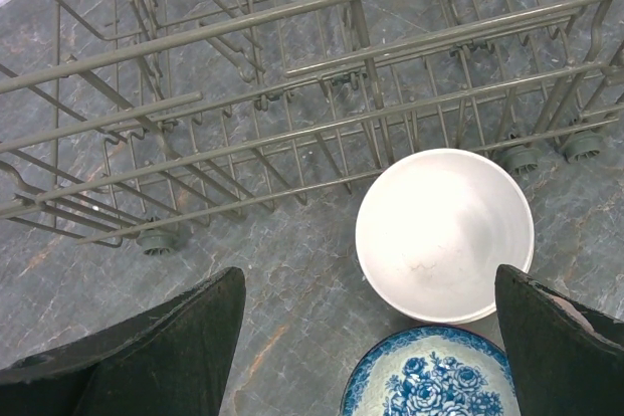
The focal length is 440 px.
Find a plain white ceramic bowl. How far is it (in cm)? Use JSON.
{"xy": [445, 216], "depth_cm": 31.6}
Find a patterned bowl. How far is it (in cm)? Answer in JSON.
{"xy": [430, 402], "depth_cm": 30.2}
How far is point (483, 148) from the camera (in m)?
0.35
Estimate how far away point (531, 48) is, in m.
0.41
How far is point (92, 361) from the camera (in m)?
0.07
